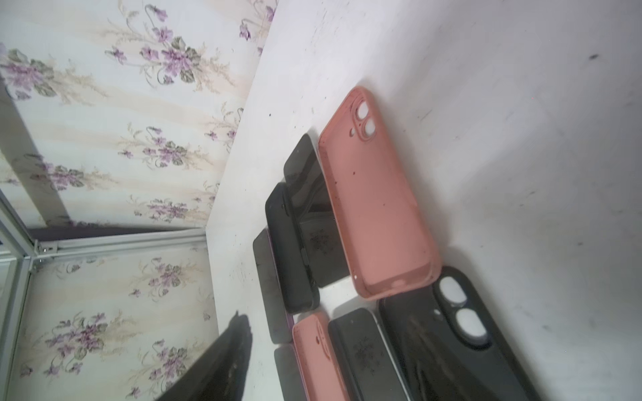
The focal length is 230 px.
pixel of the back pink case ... (375, 194)
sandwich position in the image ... Not in frame
